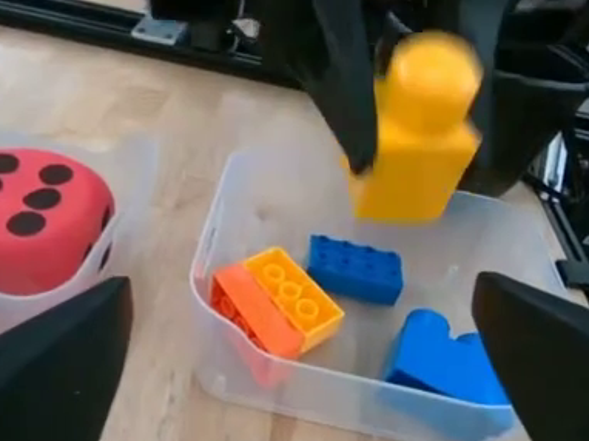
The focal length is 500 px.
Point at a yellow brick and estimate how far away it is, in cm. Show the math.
Pixel: (418, 130)
Endpoints: (378, 118), (478, 145)
Span in the image = √((478 - 378)² + (145 - 118)²) = 104 px
Real span ≈ 3.2 cm
Depth = focal length × real span / span in the image = 500 × 3.2 / 104 = 15.4 cm
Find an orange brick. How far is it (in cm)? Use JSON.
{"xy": [279, 299], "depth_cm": 29.0}
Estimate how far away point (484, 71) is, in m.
0.166
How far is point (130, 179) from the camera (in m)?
0.306
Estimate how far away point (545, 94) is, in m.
0.349
